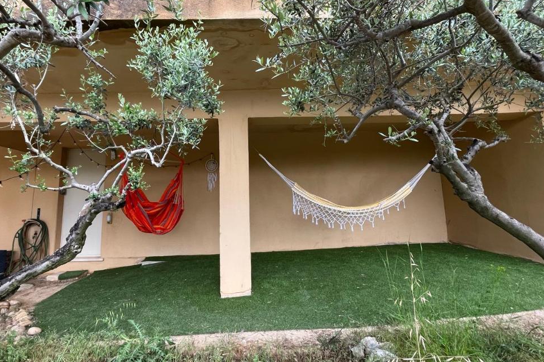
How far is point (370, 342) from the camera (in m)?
1.652
